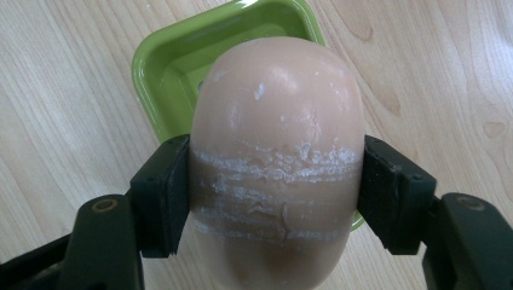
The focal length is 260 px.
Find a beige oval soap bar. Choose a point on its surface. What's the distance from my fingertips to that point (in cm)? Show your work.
Where the fingertips would meet: pixel (276, 165), depth ≈ 11.2 cm
Beige oval soap bar: pixel (276, 157), depth ≈ 7.6 cm
Forward = object depth − fingertip depth = 7.6 − 11.2 = -3.6 cm
Right of the fingertips ≈ -0.3 cm
Down from the fingertips ≈ -0.5 cm
Straight-line distance = √(forward² + right² + down²) = √((-3.6)² + (-0.3)² + (-0.5)²) = 3.6 cm
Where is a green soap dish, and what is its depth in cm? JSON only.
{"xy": [177, 53], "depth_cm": 13.8}
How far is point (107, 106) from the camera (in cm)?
15.5
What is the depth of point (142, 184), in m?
0.07
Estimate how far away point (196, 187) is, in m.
0.09
